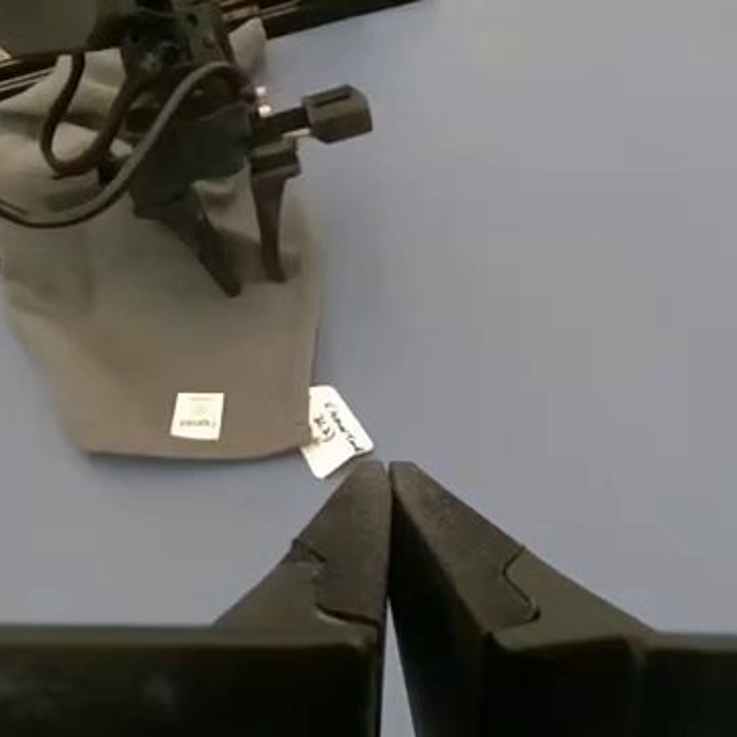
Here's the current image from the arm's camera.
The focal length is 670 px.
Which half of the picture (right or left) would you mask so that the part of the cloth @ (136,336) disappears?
left
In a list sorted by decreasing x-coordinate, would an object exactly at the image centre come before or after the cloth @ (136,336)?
before
